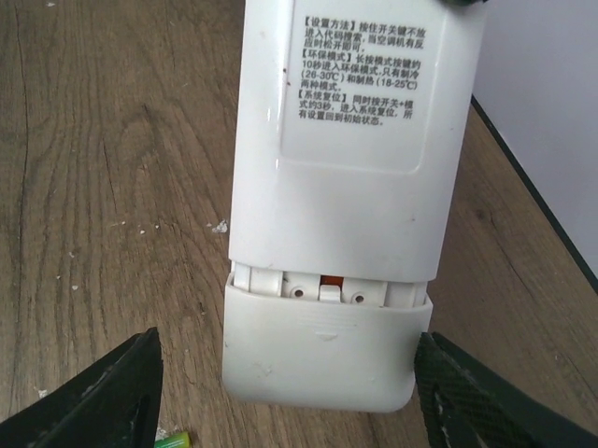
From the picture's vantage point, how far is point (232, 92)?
39.3 centimetres

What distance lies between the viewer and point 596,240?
0.420 metres

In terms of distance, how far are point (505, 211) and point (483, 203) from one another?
1.11 inches

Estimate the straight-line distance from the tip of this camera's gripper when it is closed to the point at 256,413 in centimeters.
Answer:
18.4

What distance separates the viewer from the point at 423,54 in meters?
0.079

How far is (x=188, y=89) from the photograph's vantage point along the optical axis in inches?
14.90

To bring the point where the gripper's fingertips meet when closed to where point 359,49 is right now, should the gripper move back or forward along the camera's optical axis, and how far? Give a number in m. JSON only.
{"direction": "back", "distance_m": 0.017}

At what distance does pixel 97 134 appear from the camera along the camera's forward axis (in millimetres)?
324

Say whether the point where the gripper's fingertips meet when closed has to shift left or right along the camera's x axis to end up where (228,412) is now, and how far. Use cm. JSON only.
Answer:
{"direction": "left", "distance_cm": 4.8}

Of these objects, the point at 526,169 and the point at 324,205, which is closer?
the point at 324,205

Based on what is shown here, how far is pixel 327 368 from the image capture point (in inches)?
3.65

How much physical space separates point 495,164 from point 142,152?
406 mm

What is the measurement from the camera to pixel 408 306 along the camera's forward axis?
94mm

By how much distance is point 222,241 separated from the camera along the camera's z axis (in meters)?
0.306

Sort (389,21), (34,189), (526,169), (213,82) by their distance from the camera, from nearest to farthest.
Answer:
(389,21) → (34,189) → (213,82) → (526,169)

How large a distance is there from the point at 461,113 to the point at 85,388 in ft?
0.323

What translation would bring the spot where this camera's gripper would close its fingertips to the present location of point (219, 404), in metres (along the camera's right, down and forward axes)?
(-0.055, 0.089, 0.151)

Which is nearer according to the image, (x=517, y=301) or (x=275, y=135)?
(x=275, y=135)

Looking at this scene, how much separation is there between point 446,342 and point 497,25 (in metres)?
0.557

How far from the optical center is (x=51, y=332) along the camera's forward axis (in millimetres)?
241

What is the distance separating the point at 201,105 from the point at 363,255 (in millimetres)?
333

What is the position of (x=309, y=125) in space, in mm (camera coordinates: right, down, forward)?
(3, -22, 82)

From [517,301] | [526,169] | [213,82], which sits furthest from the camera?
[526,169]

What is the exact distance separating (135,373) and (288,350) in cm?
3.7

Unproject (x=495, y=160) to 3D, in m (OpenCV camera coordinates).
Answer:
(0.250, -0.080, 0.455)

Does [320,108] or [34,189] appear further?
[34,189]

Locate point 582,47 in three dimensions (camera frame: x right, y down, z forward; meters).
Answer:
(0.320, -0.198, 0.405)
